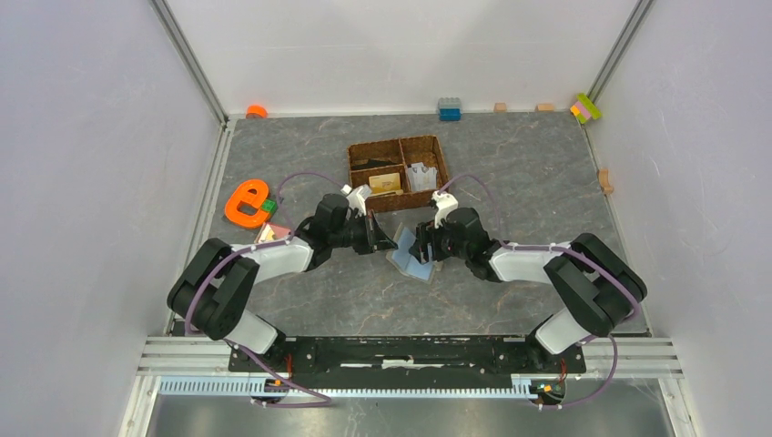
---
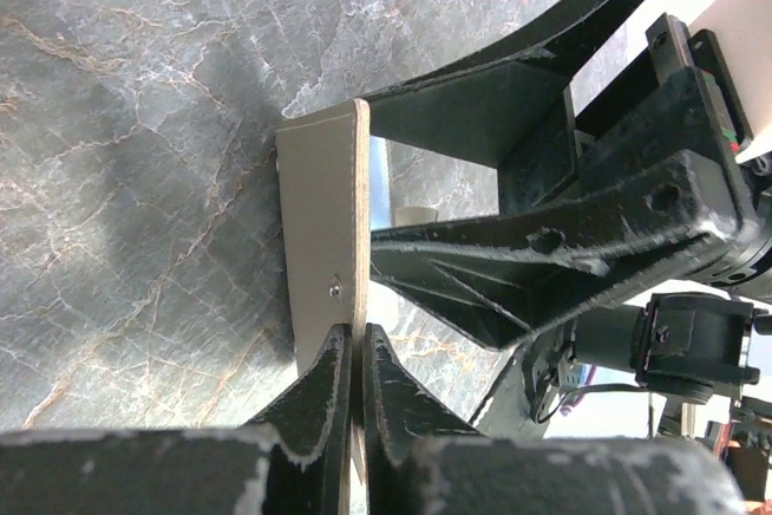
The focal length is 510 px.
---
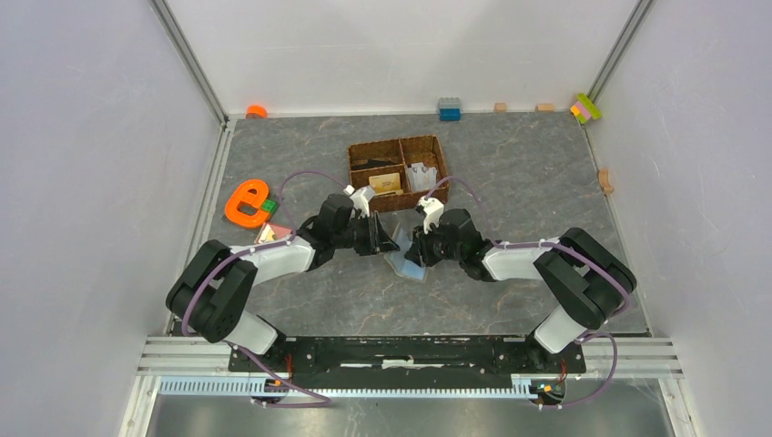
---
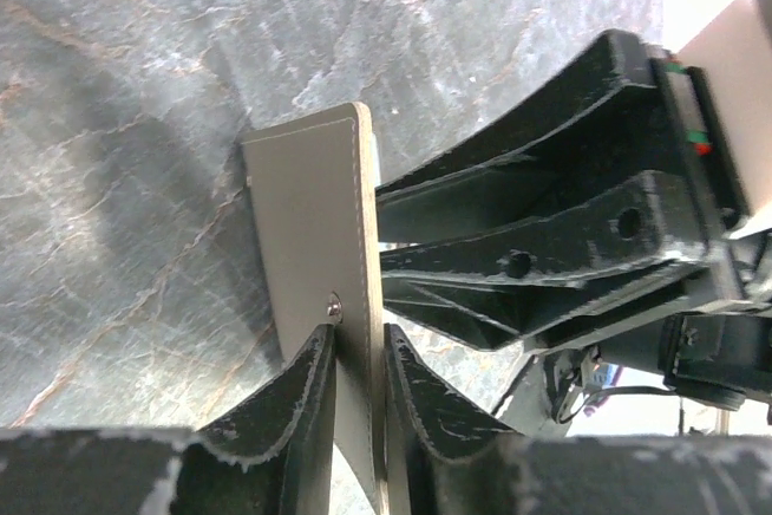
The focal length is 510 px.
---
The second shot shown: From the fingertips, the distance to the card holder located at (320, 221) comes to 1.7in.
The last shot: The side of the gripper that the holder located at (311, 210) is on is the left.
